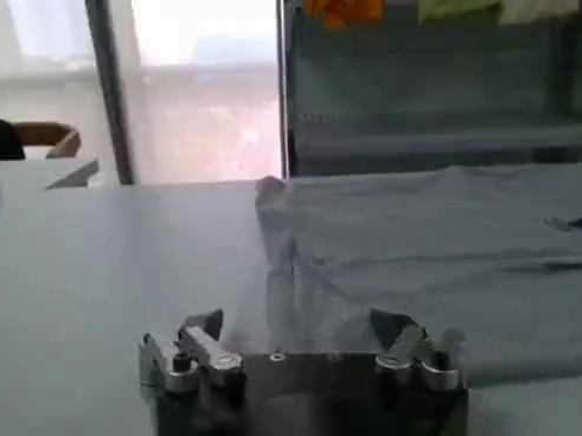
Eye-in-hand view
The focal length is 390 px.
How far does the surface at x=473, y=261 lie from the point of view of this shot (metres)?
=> 0.29
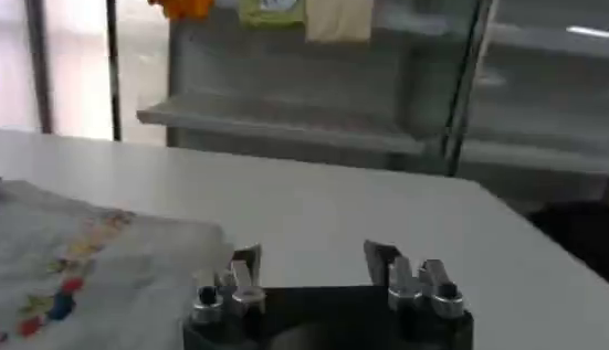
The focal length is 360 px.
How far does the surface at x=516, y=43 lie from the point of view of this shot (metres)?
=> 0.96
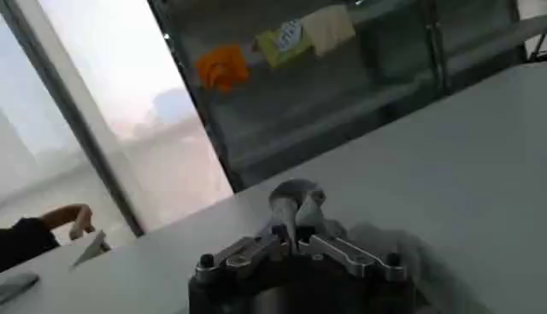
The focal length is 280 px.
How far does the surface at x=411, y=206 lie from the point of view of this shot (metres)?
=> 0.36
